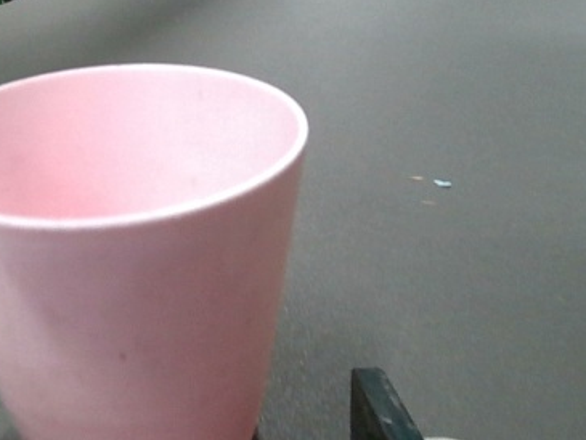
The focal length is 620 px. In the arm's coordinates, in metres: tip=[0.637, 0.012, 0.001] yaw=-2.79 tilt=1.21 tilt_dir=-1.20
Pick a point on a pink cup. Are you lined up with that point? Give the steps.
Pink cup: at (116, 323)
Going straight down, the gripper lands at: (173, 412)
Error right in the picture ≈ -0.002 m
Error up in the picture ≈ -0.042 m, after correcting for the viewing angle (in raw pixels, the point is above the landing spot)
Picture right, in the arm's axes = (cos(yaw), sin(yaw)) = (cos(-2.79), sin(-2.79)) = (-0.939, -0.344)
Picture up, in the arm's axes = (-sin(yaw), cos(yaw)) = (0.344, -0.939)
Move = error right · picture right + error up · picture up = -0.002 · (-0.939, -0.344) + (-0.042) · (0.344, -0.939) = (-0.013, 0.040) m
Goal = tip + move = (0.637, 0.012) + (-0.013, 0.040) = (0.624, 0.052) m
Length of the move = √((-0.013)² + 0.040²) = 0.042 m
Lined up (within 0.02 m)? 0.042 ≥ 0.02, so no
